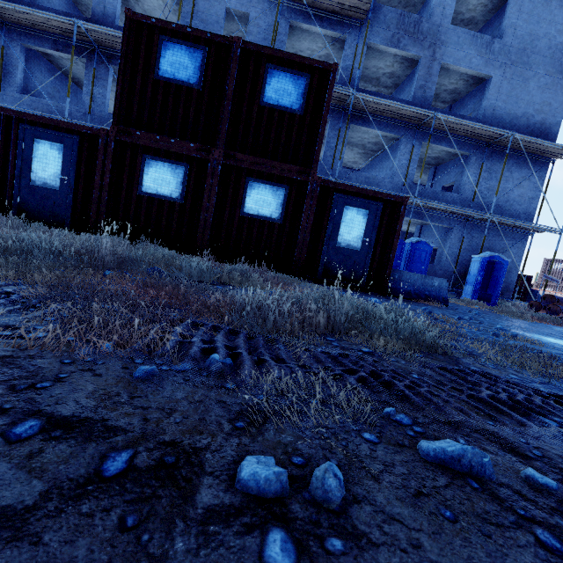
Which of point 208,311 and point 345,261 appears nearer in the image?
point 208,311

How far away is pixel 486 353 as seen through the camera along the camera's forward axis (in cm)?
306

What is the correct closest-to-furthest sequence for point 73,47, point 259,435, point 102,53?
point 259,435, point 73,47, point 102,53

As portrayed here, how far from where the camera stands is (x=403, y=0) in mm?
16391

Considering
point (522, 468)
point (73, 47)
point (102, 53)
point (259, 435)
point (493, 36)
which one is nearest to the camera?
point (259, 435)

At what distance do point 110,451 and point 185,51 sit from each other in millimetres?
8264

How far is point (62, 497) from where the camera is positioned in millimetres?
663

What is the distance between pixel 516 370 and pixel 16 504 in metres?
3.39

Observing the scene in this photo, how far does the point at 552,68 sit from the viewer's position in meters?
15.0

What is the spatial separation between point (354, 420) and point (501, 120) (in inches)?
799

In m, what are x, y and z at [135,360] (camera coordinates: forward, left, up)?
(1.39, 0.72, -0.39)

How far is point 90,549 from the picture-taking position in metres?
0.57

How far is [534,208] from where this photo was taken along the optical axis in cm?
1590

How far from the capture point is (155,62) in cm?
645

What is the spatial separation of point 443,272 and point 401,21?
13.1 metres

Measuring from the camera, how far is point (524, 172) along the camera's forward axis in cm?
1559

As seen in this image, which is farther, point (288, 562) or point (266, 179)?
point (266, 179)

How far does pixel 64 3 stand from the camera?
50.9 ft

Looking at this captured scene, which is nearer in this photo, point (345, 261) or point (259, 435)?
point (259, 435)

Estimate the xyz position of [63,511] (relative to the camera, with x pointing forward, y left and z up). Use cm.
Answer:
(63, 49, -52)

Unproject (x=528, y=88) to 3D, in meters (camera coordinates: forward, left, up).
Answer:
(15.04, -13.18, 10.32)

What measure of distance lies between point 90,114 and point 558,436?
18.2 metres

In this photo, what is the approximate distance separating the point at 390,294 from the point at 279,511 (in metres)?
7.52
